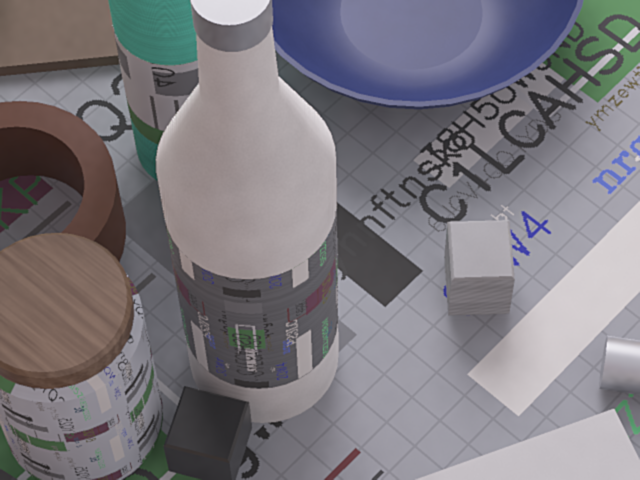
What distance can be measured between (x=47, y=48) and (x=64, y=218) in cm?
10.7

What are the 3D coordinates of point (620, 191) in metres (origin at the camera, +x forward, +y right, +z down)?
(0.980, 0.161, -0.026)

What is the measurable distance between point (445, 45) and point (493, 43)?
0.027 m

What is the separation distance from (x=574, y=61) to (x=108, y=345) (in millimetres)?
357

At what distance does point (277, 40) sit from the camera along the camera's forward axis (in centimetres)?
98.7

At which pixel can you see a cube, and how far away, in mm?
[208,435], 877 mm

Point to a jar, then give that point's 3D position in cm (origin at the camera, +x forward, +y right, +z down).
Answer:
[74,361], at (79.1, -10.6, 5.3)

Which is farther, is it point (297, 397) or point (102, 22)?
point (102, 22)

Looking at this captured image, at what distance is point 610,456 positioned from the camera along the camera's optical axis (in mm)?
870

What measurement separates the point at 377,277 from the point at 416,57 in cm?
13.9

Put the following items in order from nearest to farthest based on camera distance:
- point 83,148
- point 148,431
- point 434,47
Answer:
1. point 148,431
2. point 83,148
3. point 434,47

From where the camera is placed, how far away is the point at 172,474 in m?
0.903

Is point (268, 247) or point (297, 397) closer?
point (268, 247)

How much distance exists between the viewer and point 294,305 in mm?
817

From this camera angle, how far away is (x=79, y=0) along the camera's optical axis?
1.038 meters

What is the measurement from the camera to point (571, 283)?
95.3cm

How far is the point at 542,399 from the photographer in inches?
36.21

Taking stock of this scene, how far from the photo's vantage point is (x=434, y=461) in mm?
904

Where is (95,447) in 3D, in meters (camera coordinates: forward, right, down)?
(0.853, -0.105, 0.097)
